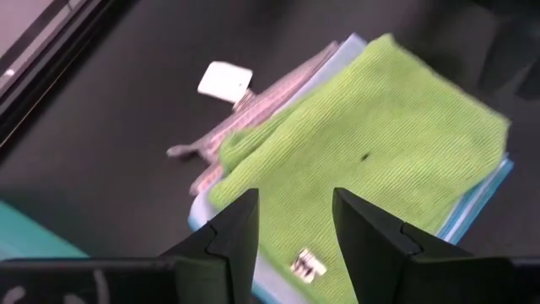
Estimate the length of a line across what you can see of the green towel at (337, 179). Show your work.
True size: about 20.4 cm
Edges: (262, 253), (441, 78)
Size in the image = sqrt((441 - 262)^2 + (253 - 78)^2) = 250 px
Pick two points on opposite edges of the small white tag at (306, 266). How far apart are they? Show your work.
True size: about 1.7 cm
Edges: (297, 258), (315, 275)
Size in the image = sqrt((315 - 297)^2 + (275 - 258)^2) = 25 px
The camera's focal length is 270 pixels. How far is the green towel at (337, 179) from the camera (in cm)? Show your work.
Depth = focal length * true size / size in the image = 270 * 20.4 / 250 = 22.0 cm
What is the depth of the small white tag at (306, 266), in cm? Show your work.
Depth = focal length * true size / size in the image = 270 * 1.7 / 25 = 18.4 cm
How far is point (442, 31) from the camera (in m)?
0.301
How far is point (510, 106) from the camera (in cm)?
27.7
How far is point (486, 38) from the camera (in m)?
0.297
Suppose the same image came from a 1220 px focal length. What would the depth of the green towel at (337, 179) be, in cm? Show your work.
Depth = focal length * true size / size in the image = 1220 * 20.4 / 250 = 99.6 cm
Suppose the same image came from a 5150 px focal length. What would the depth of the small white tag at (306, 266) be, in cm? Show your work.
Depth = focal length * true size / size in the image = 5150 * 1.7 / 25 = 350.2 cm
